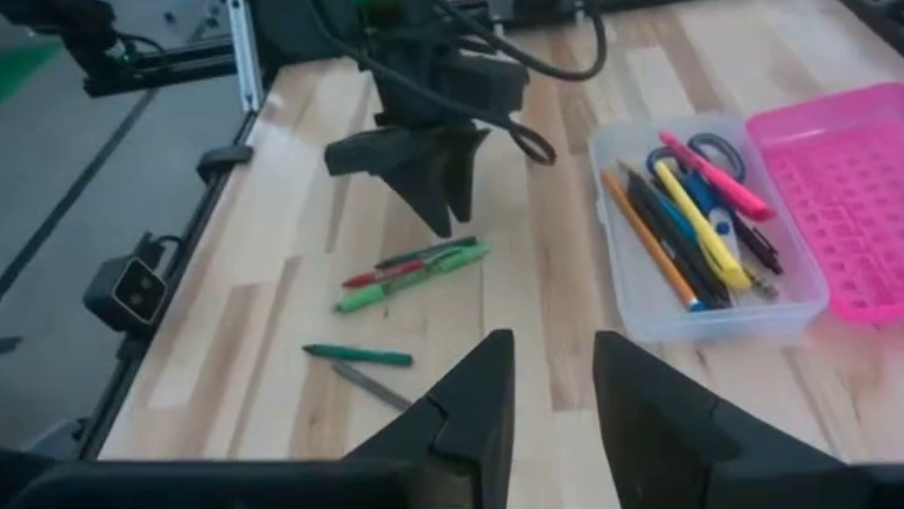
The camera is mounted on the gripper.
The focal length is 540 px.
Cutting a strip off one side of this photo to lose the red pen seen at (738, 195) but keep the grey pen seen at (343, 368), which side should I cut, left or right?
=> right
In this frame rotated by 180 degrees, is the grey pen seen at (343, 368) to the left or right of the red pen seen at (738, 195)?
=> right
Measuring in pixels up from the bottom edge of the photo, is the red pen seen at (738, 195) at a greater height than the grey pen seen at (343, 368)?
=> yes
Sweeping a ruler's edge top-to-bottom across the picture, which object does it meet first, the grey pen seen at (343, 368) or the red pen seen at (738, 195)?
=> the red pen
